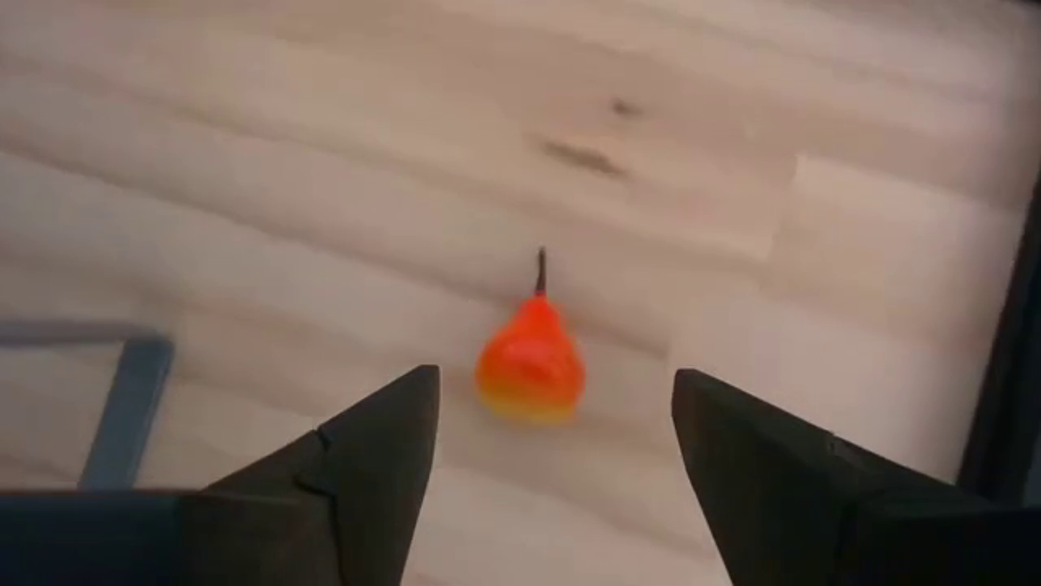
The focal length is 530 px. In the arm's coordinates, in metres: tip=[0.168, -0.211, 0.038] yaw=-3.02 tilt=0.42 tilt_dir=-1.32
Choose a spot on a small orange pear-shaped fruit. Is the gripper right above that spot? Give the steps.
Small orange pear-shaped fruit: pixel (529, 373)
Spot straight below the gripper: (563, 372)
Error right in the picture ≈ -0.009 m
Error up in the picture ≈ 0.000 m
Picture right, in the arm's axes = (cos(yaw), sin(yaw)) = (cos(-3.02), sin(-3.02)) = (-0.993, -0.121)
Picture up, in the arm's axes = (-sin(yaw), cos(yaw)) = (0.121, -0.993)
Move = error right × picture right + error up × picture up = -0.009 × (-0.993, -0.121) + 0.000 × (0.121, -0.993) = (0.009, 0.001) m
Goal = tip + move = (0.168, -0.211) + (0.009, 0.001) = (0.177, -0.210) m
Distance to move = √(0.009² + 0.001²) = 0.009 m
Lined up (within 0.02 m)? 0.009 < 0.02, so yes
